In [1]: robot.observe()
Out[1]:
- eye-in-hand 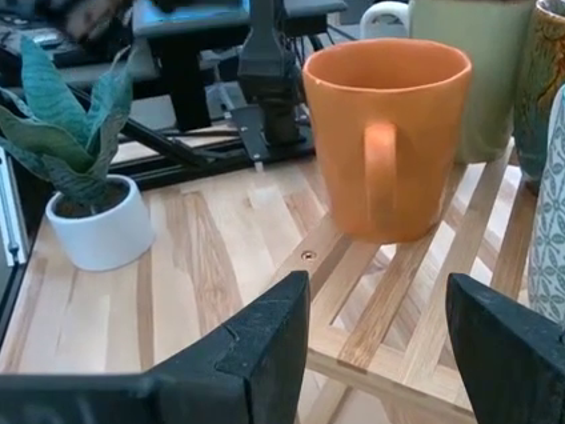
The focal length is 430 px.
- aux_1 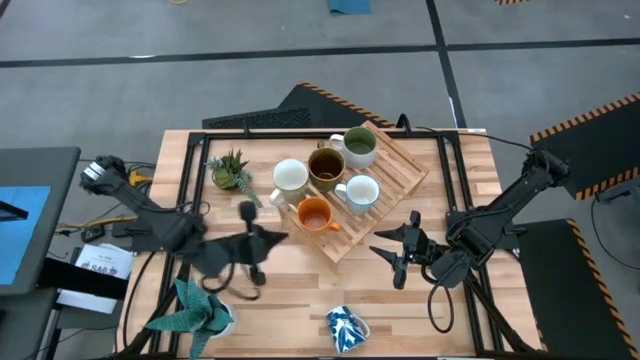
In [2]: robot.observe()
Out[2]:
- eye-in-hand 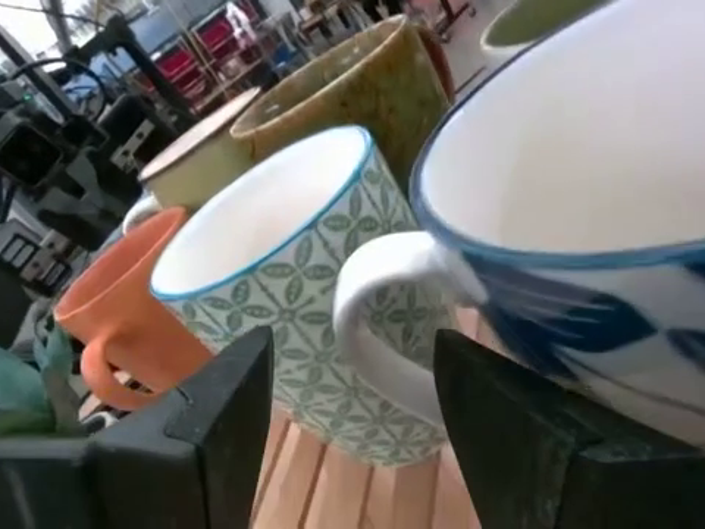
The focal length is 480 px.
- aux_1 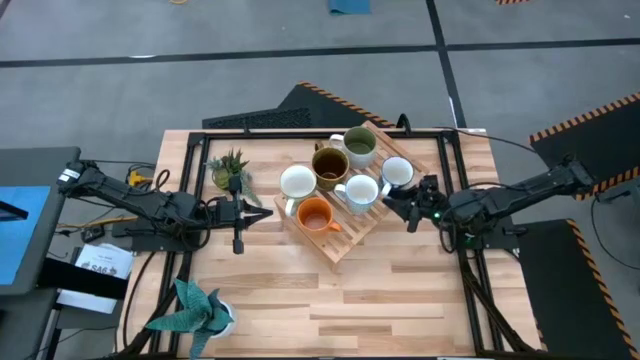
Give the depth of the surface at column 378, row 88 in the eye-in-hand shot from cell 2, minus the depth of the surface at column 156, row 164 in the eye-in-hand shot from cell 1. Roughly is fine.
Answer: -52 centimeters.
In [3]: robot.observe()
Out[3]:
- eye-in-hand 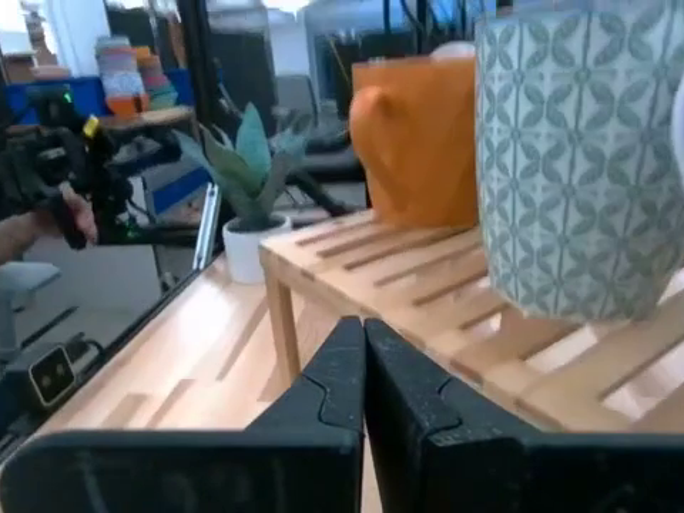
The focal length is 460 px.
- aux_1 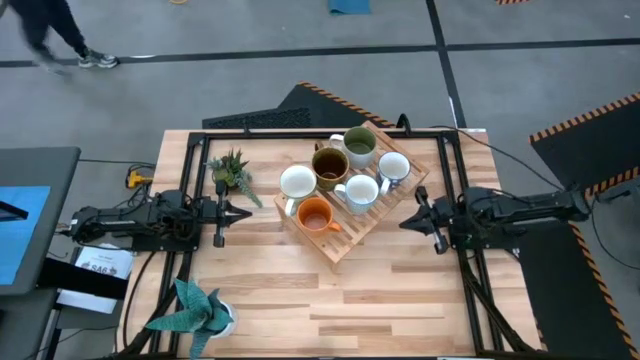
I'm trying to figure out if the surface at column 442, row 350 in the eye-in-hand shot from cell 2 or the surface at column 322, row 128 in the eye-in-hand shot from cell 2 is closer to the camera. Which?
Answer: The surface at column 442, row 350 in the eye-in-hand shot from cell 2.
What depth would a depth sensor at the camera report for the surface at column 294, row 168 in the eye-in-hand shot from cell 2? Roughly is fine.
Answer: Roughly 18 centimeters.
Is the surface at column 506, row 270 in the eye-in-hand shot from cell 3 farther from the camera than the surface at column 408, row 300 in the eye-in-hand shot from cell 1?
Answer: No.
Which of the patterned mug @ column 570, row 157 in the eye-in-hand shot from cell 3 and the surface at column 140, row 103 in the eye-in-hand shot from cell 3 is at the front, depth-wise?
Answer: The patterned mug @ column 570, row 157 in the eye-in-hand shot from cell 3.
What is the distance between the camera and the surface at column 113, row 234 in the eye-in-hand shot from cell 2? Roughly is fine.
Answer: Roughly 40 centimeters.
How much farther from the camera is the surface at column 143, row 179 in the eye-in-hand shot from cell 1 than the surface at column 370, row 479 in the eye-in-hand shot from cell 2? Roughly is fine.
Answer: 52 centimeters.
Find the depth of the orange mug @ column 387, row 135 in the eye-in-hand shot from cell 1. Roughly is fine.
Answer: Roughly 19 centimeters.
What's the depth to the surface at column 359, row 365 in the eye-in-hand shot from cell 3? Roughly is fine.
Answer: Roughly 8 centimeters.
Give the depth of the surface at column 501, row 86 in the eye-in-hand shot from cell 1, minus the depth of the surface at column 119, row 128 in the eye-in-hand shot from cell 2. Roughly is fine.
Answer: -14 centimeters.
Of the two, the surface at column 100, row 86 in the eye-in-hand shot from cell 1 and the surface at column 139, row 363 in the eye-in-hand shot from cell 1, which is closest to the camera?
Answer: The surface at column 139, row 363 in the eye-in-hand shot from cell 1.
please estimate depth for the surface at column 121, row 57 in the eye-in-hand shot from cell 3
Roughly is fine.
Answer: Roughly 282 centimeters.
